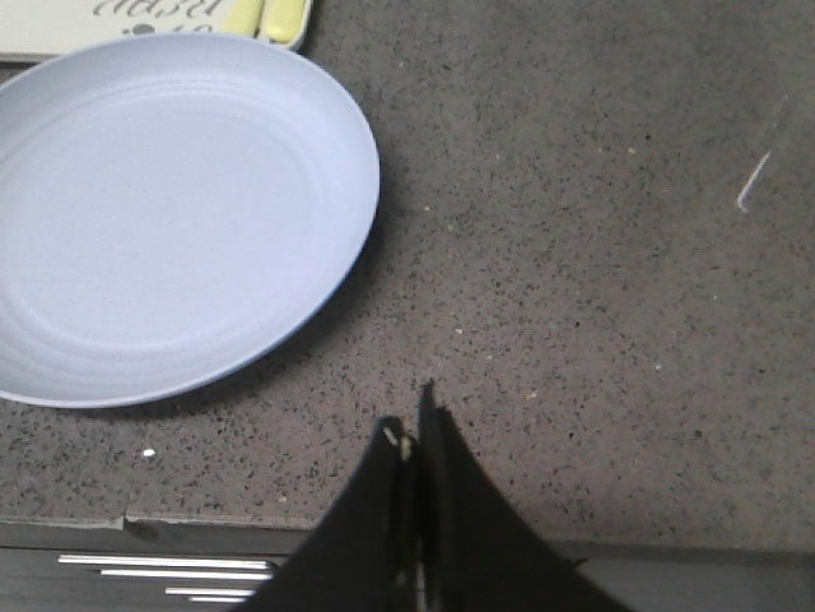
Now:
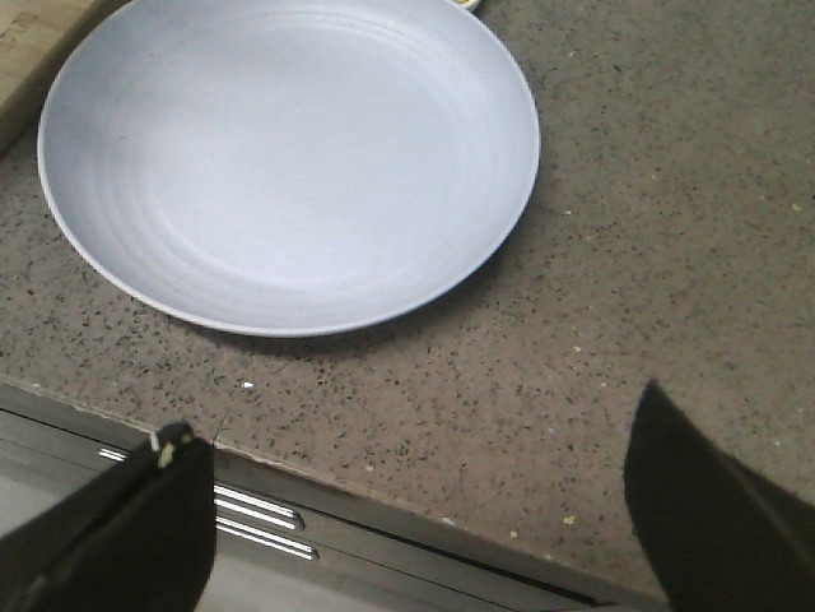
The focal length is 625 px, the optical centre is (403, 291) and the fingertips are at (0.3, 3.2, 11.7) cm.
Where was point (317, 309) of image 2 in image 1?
[202, 361]
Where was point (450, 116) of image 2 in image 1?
[297, 148]
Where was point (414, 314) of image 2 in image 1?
[297, 340]
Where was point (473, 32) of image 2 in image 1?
[297, 68]
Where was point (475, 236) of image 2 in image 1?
[339, 252]
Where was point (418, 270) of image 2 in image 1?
[293, 298]
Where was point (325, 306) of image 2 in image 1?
[209, 356]
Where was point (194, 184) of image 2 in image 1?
[57, 274]
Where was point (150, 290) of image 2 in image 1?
[29, 388]
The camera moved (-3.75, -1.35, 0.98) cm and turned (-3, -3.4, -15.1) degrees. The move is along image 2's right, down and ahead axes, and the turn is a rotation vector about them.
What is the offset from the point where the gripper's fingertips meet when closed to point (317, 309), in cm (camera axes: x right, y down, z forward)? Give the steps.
In image 1: (202, 361)
Lens distortion: small
With the camera's turn undone = (202, 361) rotated by (3, 3.4, 15.1) degrees = (235, 279)
Parallax in x = 235 - 317 = -82 px
Pixels from centre = 235 - 403 = -168 px
Depth = (focal length * move right - pixels from centre * move ahead) / parallax = (625 * (-3.75) - (-168) * 0.98) / (-82) = (-2343.75 - (-164.64)) / (-82) = -2179.11 / (-82) = 26.6 cm
Right of the camera = (x - centre x) * depth / focal length = (317 - 403) * 26.6 / 625 = -3.7 cm
Down from the camera = (y - centre y) * depth / focal length = (309 - 291) * 26.6 / 625 = 0.8 cm
Offset = (right, down, depth) - fingertips = (-3.7, 0.8, 26.6) - (0.3, 3.2, 11.7) = (-4.0, -2.4, 14.9) cm
Between the fingers? no
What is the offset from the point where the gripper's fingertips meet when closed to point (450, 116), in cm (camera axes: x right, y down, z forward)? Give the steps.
In image 1: (297, 148)
Lens distortion: small
With the camera's turn undone = (297, 148) rotated by (3, 3.4, 15.1) degrees = (379, 96)
Parallax in x = 379 - 450 = -71 px
Pixels from centre = 379 - 403 = -24 px
Depth = (focal length * move right - pixels from centre * move ahead) / parallax = (625 * (-3.75) - (-24) * 0.98) / (-71) = (-2343.75 - (-23.52)) / (-71) = -2320.23 / (-71) = 32.7 cm
Right of the camera = (x - centre x) * depth / focal length = (450 - 403) * 32.7 / 625 = 2.5 cm
Down from the camera = (y - centre y) * depth / focal length = (116 - 291) * 32.7 / 625 = -9.2 cm
Offset = (right, down, depth) - fingertips = (2.5, -9.2, 32.7) - (0.3, 3.2, 11.7) = (2.2, -12.4, 21.0) cm
Between the fingers? no
